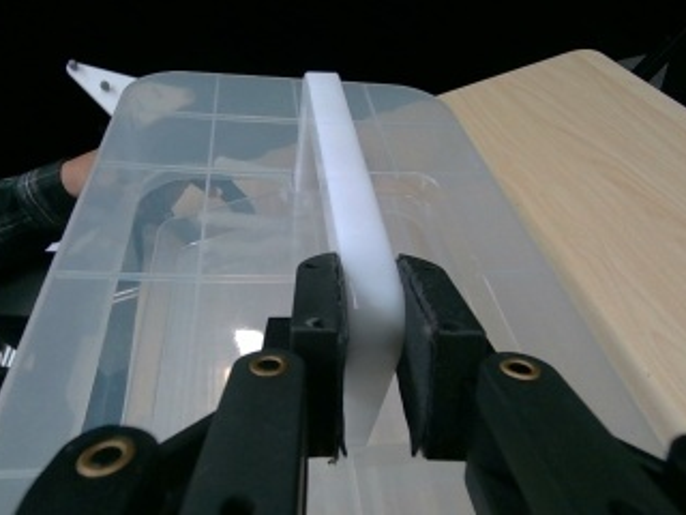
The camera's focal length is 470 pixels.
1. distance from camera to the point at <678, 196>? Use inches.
Along the camera's viewing axis, the point at <678, 196> is 16.4 in out.
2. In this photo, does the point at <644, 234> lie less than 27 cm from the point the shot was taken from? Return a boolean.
False
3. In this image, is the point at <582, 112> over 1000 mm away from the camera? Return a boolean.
False
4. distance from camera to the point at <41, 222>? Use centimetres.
Looking through the camera, the point at <41, 222> is about 46.7 cm away.
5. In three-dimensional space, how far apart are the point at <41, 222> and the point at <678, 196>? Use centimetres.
Measured point to point, the point at <41, 222> and the point at <678, 196> are 60.7 cm apart.
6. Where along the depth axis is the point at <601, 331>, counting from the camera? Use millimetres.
The z-distance from the camera to the point at <601, 331> is 349 mm.
